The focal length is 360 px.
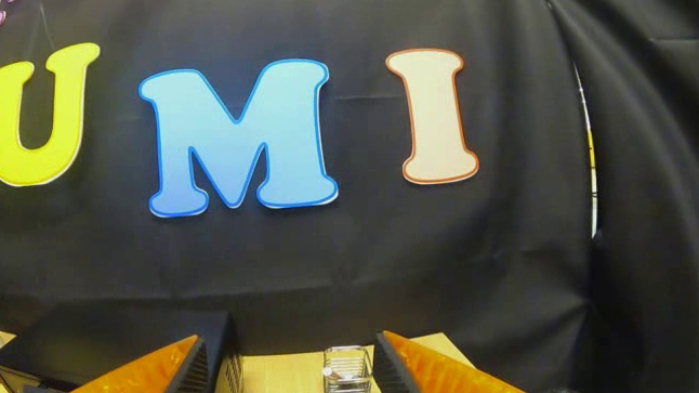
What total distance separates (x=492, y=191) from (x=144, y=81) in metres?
0.707

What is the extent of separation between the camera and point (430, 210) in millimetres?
647

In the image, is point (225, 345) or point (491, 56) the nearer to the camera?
point (225, 345)

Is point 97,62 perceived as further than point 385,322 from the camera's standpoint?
No

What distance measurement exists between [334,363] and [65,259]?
55.0 cm

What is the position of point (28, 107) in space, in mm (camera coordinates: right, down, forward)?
(-607, -204, 433)

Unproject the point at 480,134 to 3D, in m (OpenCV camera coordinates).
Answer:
(0.268, -0.137, 0.654)

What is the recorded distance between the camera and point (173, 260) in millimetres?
551

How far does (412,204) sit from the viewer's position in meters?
0.638

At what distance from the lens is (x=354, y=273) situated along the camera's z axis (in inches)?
24.80

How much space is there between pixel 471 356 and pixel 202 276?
2.037 ft

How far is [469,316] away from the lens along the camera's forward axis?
695 mm

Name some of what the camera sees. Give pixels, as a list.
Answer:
- small clear glass holder (347, 377)

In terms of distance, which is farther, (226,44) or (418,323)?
(418,323)

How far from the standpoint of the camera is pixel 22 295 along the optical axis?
461 millimetres

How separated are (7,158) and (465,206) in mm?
924

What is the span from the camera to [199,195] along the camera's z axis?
549 millimetres

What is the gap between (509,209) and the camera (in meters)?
0.686
